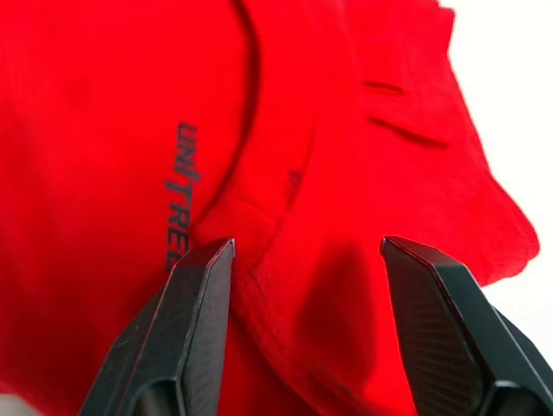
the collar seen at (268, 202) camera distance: 10.5 cm
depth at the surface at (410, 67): 16.3 cm
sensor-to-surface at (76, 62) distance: 11.0 cm
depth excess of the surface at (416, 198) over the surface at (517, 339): 7.4 cm
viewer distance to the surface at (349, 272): 10.4 cm
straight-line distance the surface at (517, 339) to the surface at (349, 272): 4.7 cm
